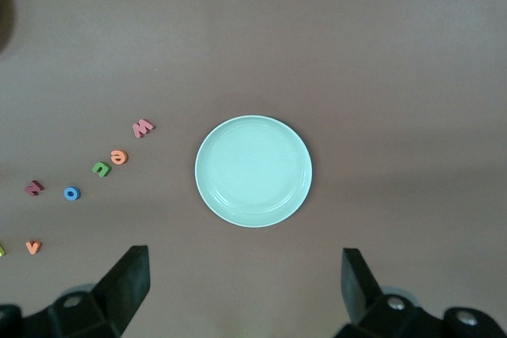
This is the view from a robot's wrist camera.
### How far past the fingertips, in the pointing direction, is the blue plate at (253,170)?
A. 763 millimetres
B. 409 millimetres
B. 409 millimetres

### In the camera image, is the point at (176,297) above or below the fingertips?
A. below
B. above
A. below

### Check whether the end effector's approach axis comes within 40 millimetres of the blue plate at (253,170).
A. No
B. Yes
A. No

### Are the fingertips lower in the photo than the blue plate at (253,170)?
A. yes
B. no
A. yes

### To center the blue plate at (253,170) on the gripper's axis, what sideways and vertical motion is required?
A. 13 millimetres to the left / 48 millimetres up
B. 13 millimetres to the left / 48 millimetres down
B. 13 millimetres to the left / 48 millimetres down

